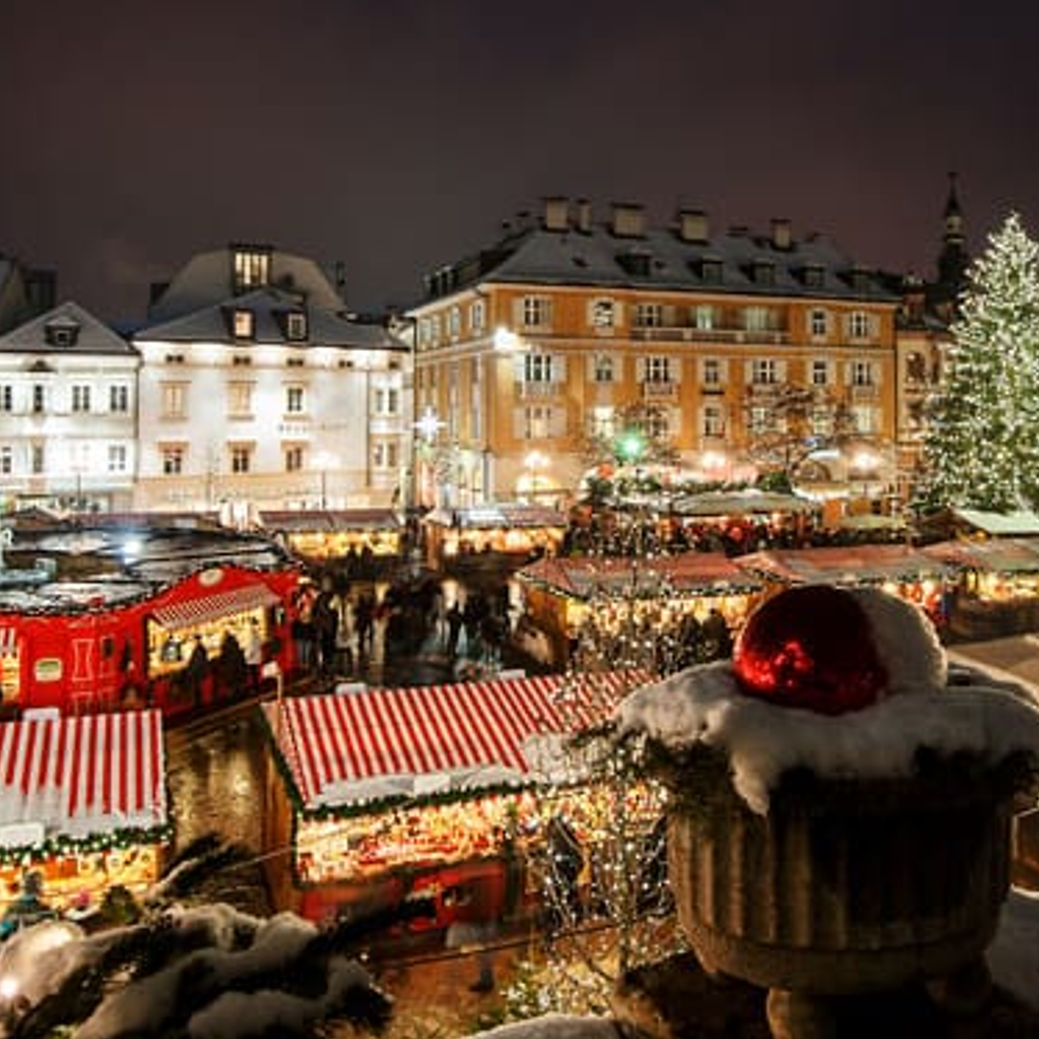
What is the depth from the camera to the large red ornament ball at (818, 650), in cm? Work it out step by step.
Edges: (731, 672), (887, 672)
Actual span across the line of sight ≈ 30.2 cm
Apparent span = 887 - 731 = 156 px
Focal length ≈ 1030 px
Depth = focal length · actual span / apparent span = 1030 · 30.2 / 156 = 199.4 cm
